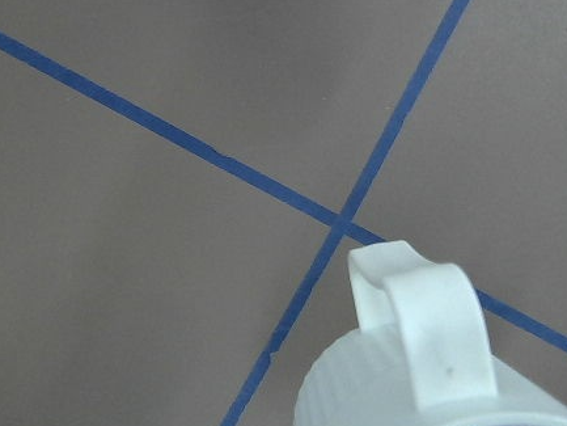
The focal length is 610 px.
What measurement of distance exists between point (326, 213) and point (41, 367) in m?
0.22

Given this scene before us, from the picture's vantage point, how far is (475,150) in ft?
1.36

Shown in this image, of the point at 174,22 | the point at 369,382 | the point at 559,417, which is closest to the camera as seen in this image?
the point at 559,417

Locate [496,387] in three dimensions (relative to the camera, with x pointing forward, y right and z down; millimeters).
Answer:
(148, 51, 42)

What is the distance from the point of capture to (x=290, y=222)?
0.41m

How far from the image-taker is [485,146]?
1.364 ft

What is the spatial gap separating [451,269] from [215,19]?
0.29 m

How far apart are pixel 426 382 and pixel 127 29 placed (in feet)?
1.05

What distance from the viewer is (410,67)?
405 mm

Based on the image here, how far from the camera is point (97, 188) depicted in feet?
1.31

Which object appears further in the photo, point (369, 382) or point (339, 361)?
point (339, 361)

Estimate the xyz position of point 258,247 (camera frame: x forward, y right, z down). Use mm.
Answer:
(413, -17, 23)

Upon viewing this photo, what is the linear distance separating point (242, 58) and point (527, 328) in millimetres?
272

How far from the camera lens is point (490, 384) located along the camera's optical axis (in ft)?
0.48

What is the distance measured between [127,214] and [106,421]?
0.15 m

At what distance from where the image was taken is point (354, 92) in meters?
0.40

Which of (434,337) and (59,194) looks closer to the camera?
(434,337)

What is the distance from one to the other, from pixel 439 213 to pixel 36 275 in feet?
0.91

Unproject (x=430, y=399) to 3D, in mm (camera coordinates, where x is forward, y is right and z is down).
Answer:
(142, 34, 43)

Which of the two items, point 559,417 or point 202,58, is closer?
point 559,417

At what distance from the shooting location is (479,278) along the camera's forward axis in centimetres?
42.8

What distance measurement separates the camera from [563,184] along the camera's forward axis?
42.3 centimetres

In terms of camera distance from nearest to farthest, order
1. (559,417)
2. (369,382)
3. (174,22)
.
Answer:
(559,417) → (369,382) → (174,22)
